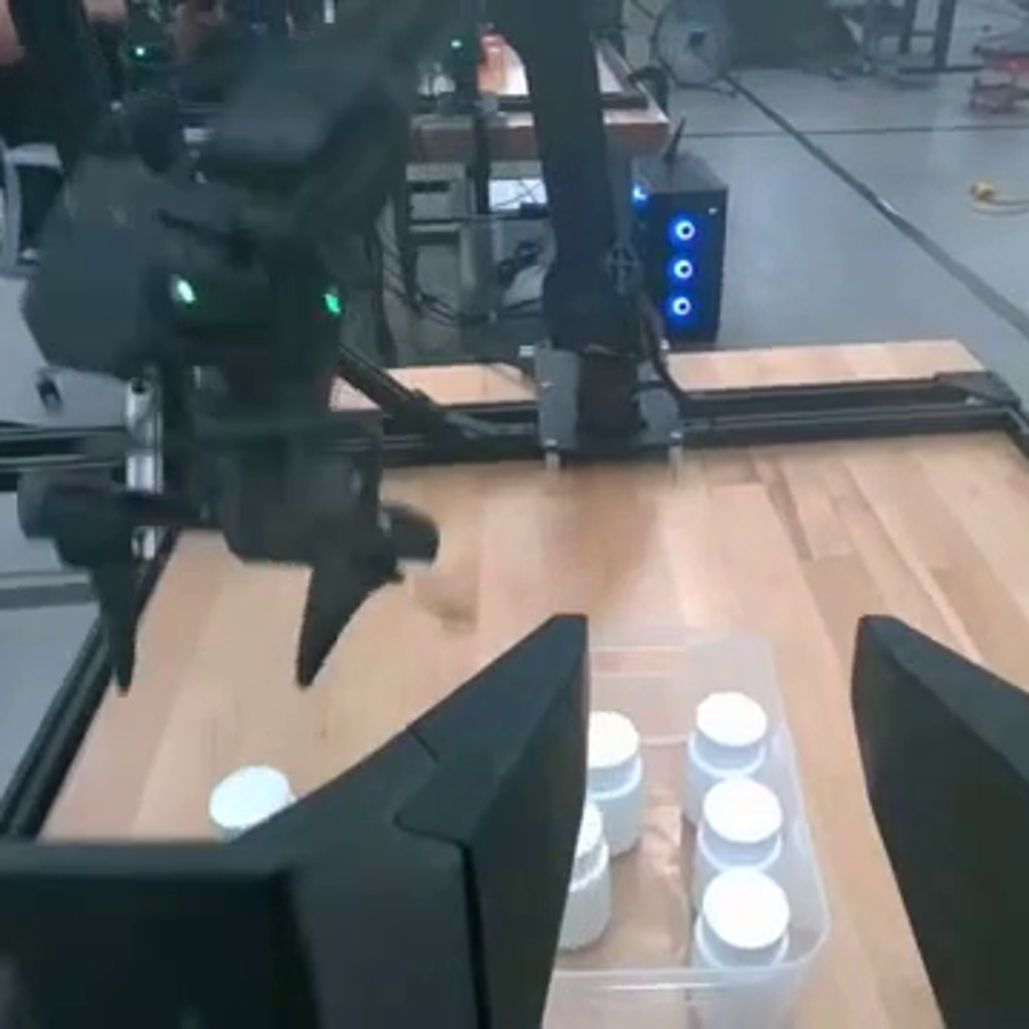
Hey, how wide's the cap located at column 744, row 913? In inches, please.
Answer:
1.4 inches
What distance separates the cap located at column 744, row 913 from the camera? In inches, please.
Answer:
15.2 inches
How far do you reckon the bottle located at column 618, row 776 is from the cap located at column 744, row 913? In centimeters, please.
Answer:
9.4 centimeters
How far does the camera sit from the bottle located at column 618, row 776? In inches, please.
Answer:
17.8 inches
